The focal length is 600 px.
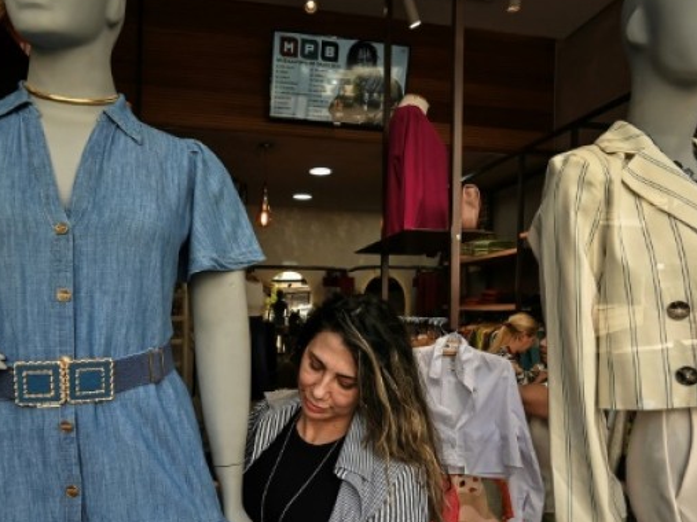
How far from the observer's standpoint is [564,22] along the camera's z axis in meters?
2.88

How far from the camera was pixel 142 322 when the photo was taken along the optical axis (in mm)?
920

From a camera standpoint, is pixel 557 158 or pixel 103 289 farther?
pixel 557 158

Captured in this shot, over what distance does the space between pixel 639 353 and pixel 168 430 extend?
2.80ft

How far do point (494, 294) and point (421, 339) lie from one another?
193 cm

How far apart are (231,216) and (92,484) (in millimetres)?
483

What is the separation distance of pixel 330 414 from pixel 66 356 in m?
0.83

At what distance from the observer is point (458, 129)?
2336mm

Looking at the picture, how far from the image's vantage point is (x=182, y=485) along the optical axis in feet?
2.97

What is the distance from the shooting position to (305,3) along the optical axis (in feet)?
13.0

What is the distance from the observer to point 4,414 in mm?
834

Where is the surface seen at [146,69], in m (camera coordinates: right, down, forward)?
(-1.39, -1.30, 4.10)

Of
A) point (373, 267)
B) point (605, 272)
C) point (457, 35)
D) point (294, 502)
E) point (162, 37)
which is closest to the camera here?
point (605, 272)

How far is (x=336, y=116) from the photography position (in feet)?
14.5

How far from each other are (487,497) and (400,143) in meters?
1.64

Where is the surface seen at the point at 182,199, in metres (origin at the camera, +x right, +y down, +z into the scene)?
(-0.28, -0.10, 0.99)

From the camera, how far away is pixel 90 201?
89 centimetres

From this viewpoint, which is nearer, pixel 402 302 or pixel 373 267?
pixel 402 302

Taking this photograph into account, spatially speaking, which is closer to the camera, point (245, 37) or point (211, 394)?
point (211, 394)

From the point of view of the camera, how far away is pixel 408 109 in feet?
9.65

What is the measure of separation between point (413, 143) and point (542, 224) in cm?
164

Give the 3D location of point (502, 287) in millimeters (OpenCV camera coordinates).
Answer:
(1061, 194, 4179)

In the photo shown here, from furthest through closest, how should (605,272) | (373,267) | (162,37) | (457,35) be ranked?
(373,267) > (162,37) > (457,35) > (605,272)
